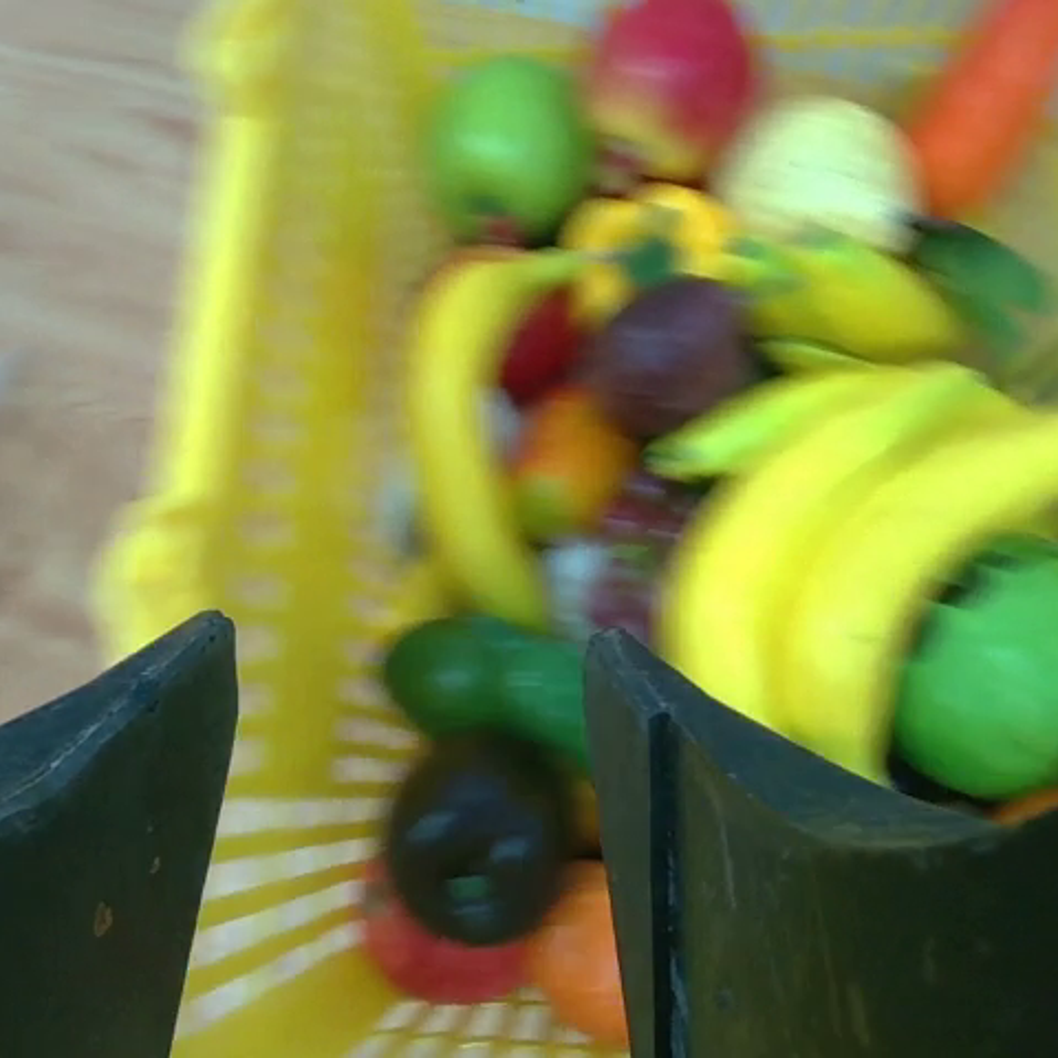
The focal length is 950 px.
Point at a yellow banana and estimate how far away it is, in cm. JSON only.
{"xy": [490, 287], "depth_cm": 36.3}
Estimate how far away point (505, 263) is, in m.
0.369
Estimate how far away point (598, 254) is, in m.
0.386
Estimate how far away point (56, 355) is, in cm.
54.0
